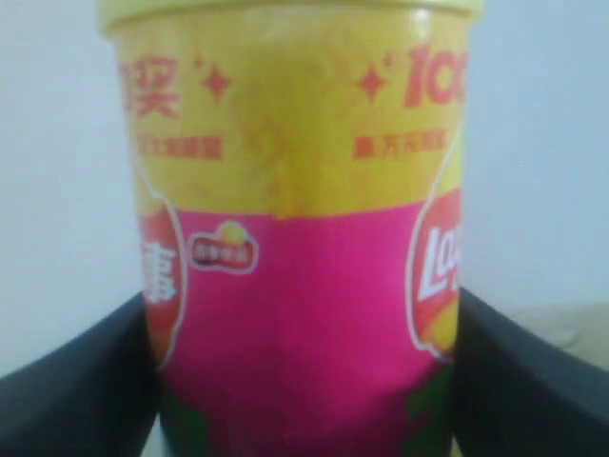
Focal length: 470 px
<question>how far the surface at [535, 294] from the surface at [585, 219]</question>
<answer>3.5 in.</answer>
<question>Need depth of the surface at [535, 294] from the camera.</question>
<answer>17.0 in.</answer>
<question>Tell me the distance from the camera to the surface at [80, 172].</question>
<answer>12.1 in.</answer>
<question>Distance, the surface at [498, 169] to the surface at [304, 276]?</question>
<answer>12.0 in.</answer>
<question>What's the camera's distance to the surface at [304, 276]?</question>
<answer>2.8 in.</answer>
<question>Need depth of the surface at [64, 163] from the camera.</question>
<answer>11.9 in.</answer>
<question>If I'm looking through this camera, how far away is the surface at [585, 219]?</question>
<answer>14.9 in.</answer>
<question>Tell me the distance from the camera to the surface at [498, 169].</question>
<answer>13.3 in.</answer>
